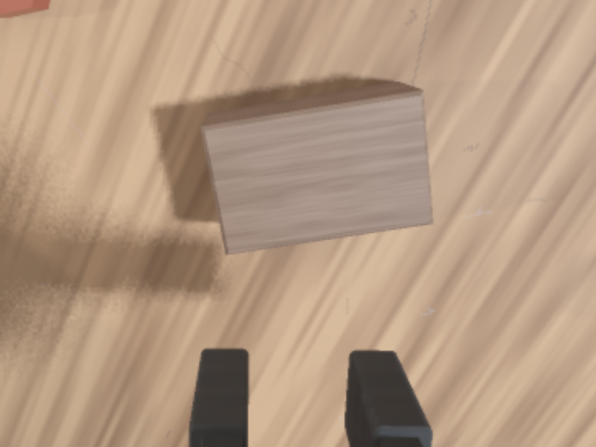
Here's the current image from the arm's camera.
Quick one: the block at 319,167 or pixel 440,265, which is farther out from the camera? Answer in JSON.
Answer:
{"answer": "pixel 440,265"}
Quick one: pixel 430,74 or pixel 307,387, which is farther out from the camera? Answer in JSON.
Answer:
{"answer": "pixel 307,387"}
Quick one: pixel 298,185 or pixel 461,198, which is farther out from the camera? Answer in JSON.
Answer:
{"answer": "pixel 461,198"}
